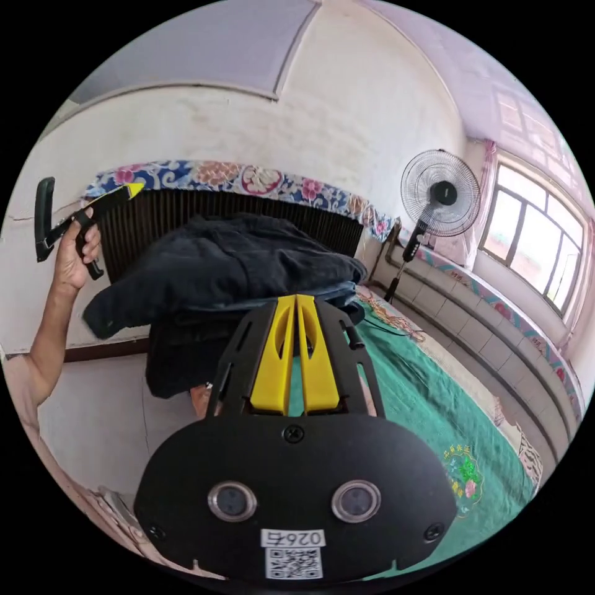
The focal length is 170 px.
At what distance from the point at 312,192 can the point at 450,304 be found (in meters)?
2.515

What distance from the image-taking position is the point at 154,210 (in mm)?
901

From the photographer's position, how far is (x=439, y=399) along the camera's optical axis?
849mm

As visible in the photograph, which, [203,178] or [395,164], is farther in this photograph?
[395,164]

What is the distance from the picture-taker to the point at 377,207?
2.158 metres

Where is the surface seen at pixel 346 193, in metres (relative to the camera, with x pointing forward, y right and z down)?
(1.642, 0.522, -1.205)

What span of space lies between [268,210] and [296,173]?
539 millimetres

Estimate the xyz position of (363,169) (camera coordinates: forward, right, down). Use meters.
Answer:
(1.747, 0.832, -1.708)

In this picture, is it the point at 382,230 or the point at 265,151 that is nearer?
the point at 265,151

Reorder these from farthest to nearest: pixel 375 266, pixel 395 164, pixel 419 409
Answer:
pixel 375 266, pixel 395 164, pixel 419 409

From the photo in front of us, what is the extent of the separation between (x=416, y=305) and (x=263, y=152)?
2980 mm

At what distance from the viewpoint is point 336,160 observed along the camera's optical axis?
1.540 meters

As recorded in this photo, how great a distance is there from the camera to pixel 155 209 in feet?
2.964

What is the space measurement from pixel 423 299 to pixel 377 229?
135.2 centimetres

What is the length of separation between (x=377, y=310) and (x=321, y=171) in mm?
1608

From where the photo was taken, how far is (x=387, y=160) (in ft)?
5.888

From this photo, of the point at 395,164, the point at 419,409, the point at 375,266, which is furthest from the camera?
the point at 375,266

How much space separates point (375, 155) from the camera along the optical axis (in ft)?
5.506

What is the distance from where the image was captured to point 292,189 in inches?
53.72

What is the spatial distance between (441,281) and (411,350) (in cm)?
166.8

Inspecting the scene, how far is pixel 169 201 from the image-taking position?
0.931 m

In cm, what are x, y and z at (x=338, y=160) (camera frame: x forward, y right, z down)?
(155.6, 45.7, -161.4)

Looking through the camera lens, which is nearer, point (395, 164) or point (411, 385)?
point (411, 385)
